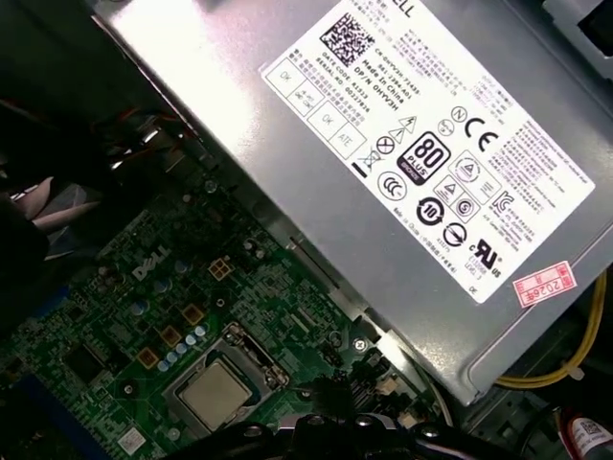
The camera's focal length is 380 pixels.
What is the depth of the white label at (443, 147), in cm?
9.5
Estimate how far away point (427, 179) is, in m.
0.094
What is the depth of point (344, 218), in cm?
9.3
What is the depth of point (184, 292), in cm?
23.0
